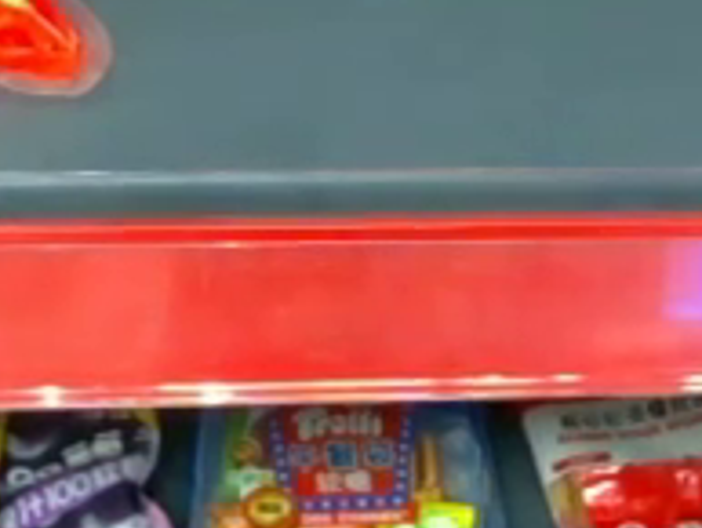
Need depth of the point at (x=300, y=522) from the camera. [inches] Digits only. 20.3
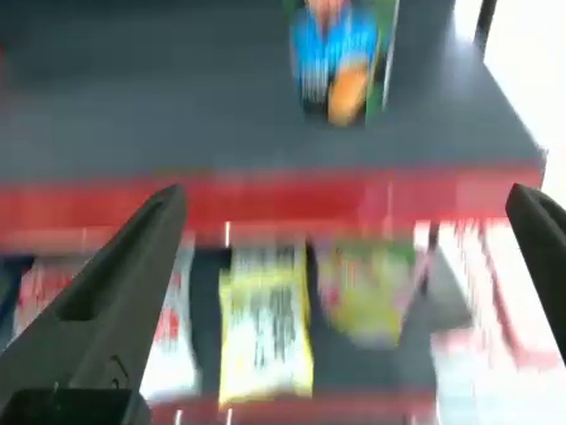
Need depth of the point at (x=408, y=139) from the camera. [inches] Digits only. 13.1
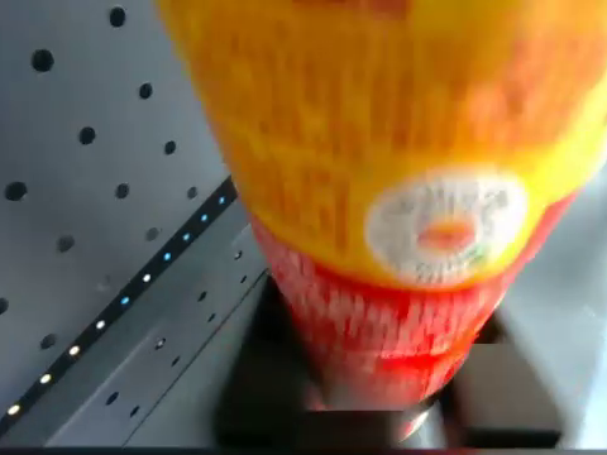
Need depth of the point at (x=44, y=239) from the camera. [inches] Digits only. 5.3
